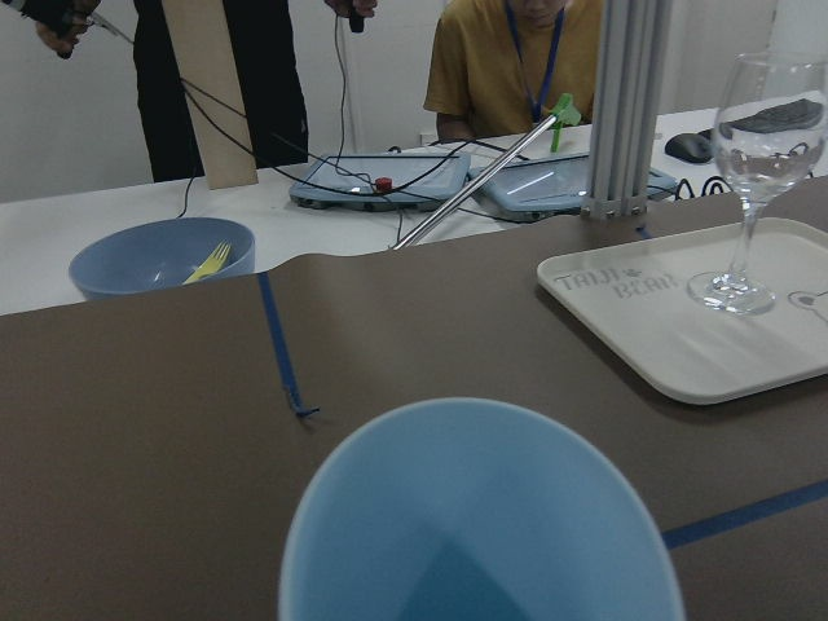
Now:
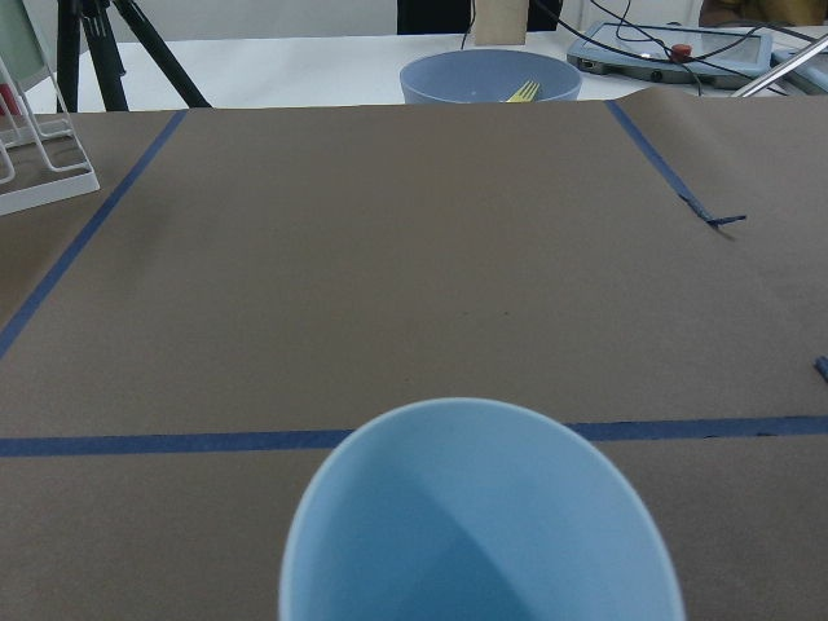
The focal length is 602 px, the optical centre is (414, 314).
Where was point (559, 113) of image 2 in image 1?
[208, 296]
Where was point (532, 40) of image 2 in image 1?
[265, 178]
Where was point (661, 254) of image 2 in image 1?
[238, 465]
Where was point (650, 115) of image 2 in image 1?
[293, 287]
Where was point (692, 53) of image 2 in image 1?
[394, 184]
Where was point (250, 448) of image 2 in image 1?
out of view
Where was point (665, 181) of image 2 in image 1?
[277, 369]
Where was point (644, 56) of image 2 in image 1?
[354, 190]
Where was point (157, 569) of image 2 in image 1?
out of view
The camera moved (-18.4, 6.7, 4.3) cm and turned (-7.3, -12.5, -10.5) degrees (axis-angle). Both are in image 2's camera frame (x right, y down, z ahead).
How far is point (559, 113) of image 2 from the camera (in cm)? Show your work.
In image 1: (208, 296)
Lens distortion: small
Without the rotation = (208, 296) rotated by (7.3, 12.5, 10.5) degrees = (357, 197)
Disparity in x = 357 - 559 = -202 px
Pixels from centre = 357 - 414 = -57 px
Depth = (focal length * move right - pixels from centre * move ahead) / disparity = (602 * (-18.4) - (-57) * 4.3) / (-202) = (-11076.8 - (-245.1)) / (-202) = -10831.7 / (-202) = 53.6 cm
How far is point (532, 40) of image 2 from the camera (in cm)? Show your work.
In image 1: (265, 178)
Lens distortion: small
Without the rotation = (265, 178) rotated by (7.3, 12.5, 10.5) degrees = (430, 86)
Disparity in x = 430 - 532 = -102 px
Pixels from centre = 430 - 414 = 16 px
Depth = (focal length * move right - pixels from centre * move ahead) / disparity = (602 * (-18.4) - 16 * 4.3) / (-102) = (-11076.8 - 68.8) / (-102) = -11145.6 / (-102) = 109.3 cm
